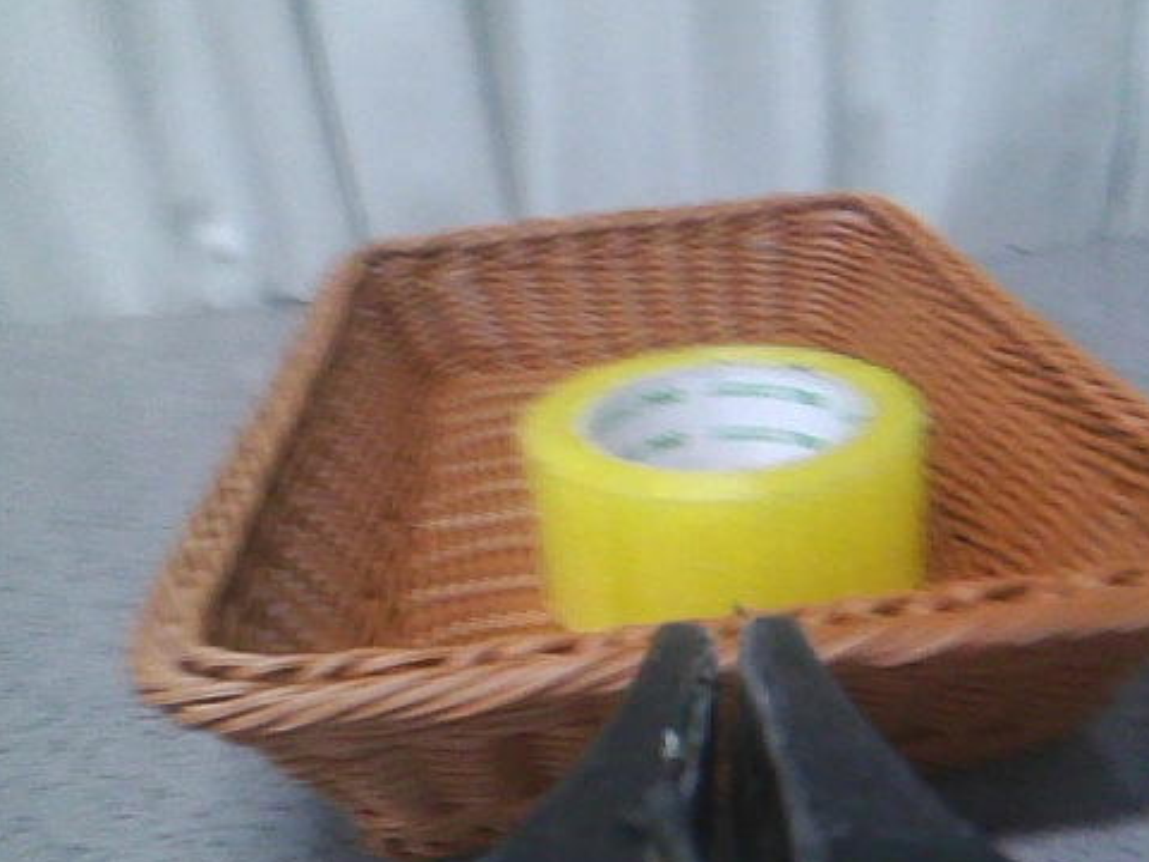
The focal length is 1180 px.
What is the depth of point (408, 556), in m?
0.373
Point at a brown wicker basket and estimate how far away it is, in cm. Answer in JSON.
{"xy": [312, 666], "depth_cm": 22.0}
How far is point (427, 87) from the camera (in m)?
0.616
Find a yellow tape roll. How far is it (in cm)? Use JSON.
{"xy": [726, 487], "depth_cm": 28.5}
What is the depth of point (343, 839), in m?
0.278
